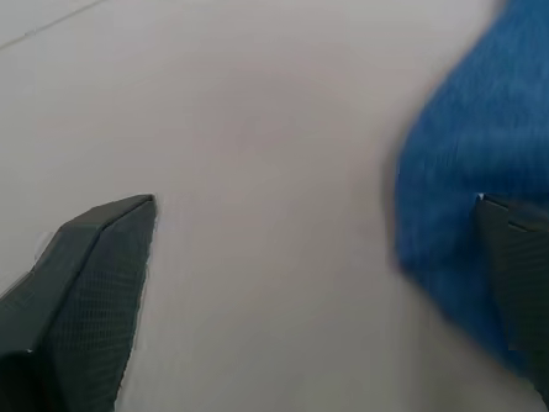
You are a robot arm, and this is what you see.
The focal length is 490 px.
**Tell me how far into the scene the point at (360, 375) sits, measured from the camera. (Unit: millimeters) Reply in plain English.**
The estimated depth of the point at (360, 375) from the camera is 92 mm.

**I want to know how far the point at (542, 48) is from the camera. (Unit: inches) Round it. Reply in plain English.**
The depth of the point at (542, 48) is 5 in.

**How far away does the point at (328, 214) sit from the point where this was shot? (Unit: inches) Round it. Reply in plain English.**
The point at (328, 214) appears at a camera distance of 4 in.

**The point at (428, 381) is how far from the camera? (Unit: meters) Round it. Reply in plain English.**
Measured from the camera, the point at (428, 381) is 0.09 m away.

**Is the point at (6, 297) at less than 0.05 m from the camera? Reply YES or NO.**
NO

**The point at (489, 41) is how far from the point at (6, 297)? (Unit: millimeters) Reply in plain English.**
Taking depth into account, the point at (6, 297) and the point at (489, 41) are 141 mm apart.

